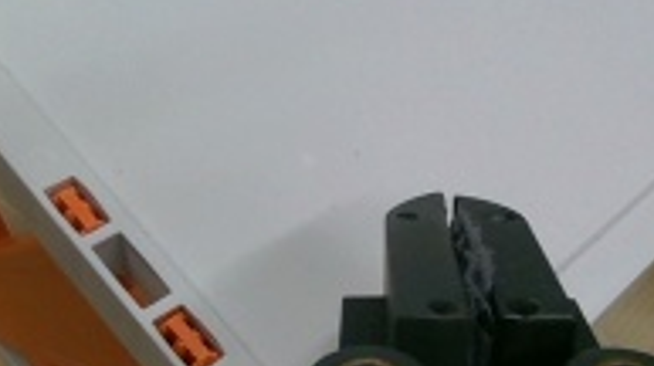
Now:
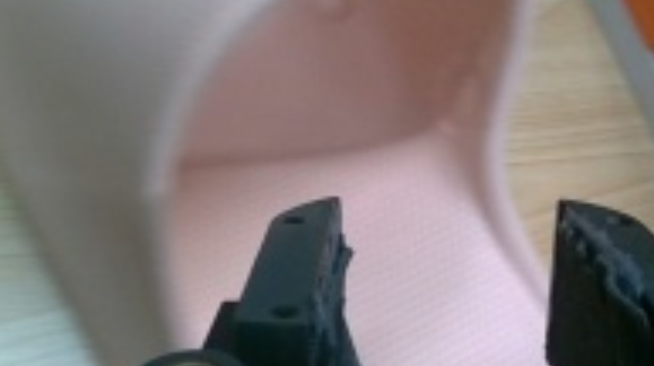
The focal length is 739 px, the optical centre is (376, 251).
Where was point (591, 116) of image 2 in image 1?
out of view
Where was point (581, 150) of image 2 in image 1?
out of view
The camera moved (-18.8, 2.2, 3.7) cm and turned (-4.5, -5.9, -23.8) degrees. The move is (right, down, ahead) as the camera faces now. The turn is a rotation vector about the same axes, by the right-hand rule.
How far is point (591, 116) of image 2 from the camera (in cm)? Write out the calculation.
Same point in image 1: out of view, so can't triangulate
Depth by eye ~ 22.8 cm
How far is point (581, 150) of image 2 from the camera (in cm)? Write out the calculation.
Same point in image 1: out of view, so can't triangulate
Depth by eye ~ 22.1 cm
